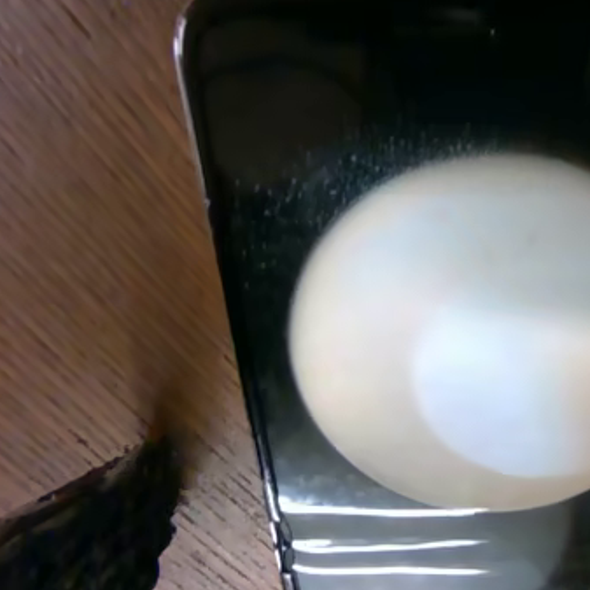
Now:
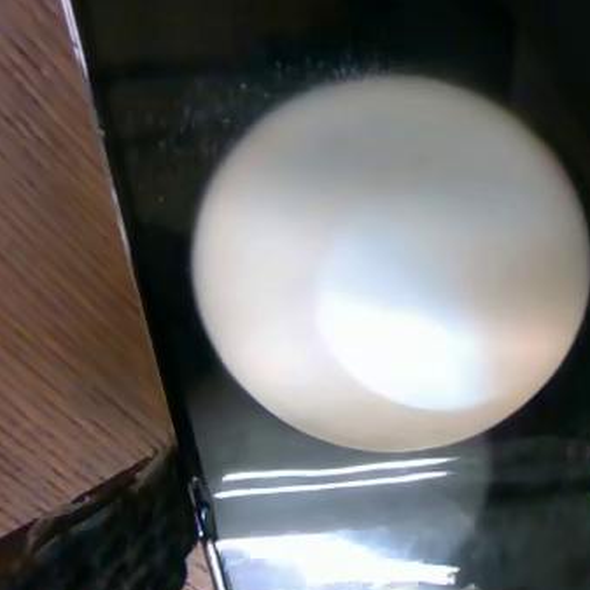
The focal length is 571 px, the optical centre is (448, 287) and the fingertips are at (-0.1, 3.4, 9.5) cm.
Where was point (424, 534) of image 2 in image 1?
[495, 586]
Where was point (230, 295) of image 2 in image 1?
[324, 350]
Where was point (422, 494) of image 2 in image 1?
[497, 550]
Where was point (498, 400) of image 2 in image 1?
[583, 472]
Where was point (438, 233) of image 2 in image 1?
[545, 311]
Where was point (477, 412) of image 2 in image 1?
[560, 481]
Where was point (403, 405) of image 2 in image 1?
[486, 468]
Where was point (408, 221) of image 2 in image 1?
[515, 297]
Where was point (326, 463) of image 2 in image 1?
[403, 515]
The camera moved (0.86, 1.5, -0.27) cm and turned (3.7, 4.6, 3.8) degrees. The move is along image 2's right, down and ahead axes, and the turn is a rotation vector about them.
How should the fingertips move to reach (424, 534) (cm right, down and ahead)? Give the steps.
Same point in image 1: (495, 586)
Lens distortion: small
Corrected for the turn = (495, 586) rotated by (-3.7, -4.6, -3.8) degrees = (472, 631)
Parallax in y = 631 − 534 = 97 px
Pixels from centre = 631 − 287 = 344 px
Depth = (focal length × move down − pixels from centre × move ahead) ÷ parallax = (571 × 1.5 − 344 × (-0.27)) ÷ 97 = (856.5 − (-92.88)) ÷ 97 = 949.38 ÷ 97 = 9.8 cm
Right of the camera = (x − centre x) × depth ÷ focal length = (424 − 448) × 9.8 ÷ 571 = -0.4 cm
Down from the camera = (y − centre y) × depth ÷ focal length = (534 − 287) × 9.8 ÷ 571 = 4.2 cm
From the fingertips = (right, down, depth) − fingertips = (-0.4, 4.2, 9.8) − (-0.1, 3.4, 9.5) = (-0.3, 0.8, 0.3) cm
Would the fingertips close on that exact spot? yes
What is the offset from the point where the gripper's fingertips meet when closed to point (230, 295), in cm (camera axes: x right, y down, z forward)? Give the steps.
Same point in image 1: (324, 350)
Lens distortion: small
Corrected for the turn = (324, 350) rotated by (-3.7, -4.6, -3.8) degrees = (279, 399)
Parallax in y = 399 − 295 = 104 px
Pixels from centre = 399 − 287 = 112 px
Depth = (focal length × move down − pixels from centre × move ahead) ÷ parallax = (571 × 1.5 − 112 × (-0.27)) ÷ 104 = (856.5 − (-30.24)) ÷ 104 = 886.74 ÷ 104 = 8.5 cm
Right of the camera = (x − centre x) × depth ÷ focal length = (230 − 448) × 8.5 ÷ 571 = -3.2 cm
Down from the camera = (y − centre y) × depth ÷ focal length = (295 − 287) × 8.5 ÷ 571 = 0.1 cm
From the fingertips = (right, down, depth) − fingertips = (-3.2, 0.1, 8.5) − (-0.1, 3.4, 9.5) = (-3.1, -3.3, -1.0) cm
Would the fingertips close on that exact spot? no
